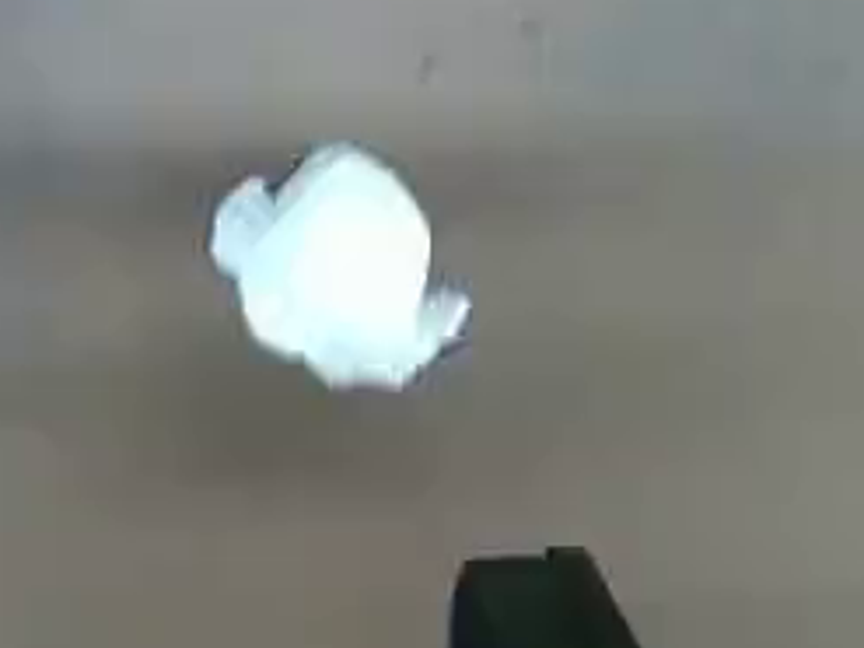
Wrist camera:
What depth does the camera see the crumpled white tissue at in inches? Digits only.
16.4
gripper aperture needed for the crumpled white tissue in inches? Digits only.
2.5
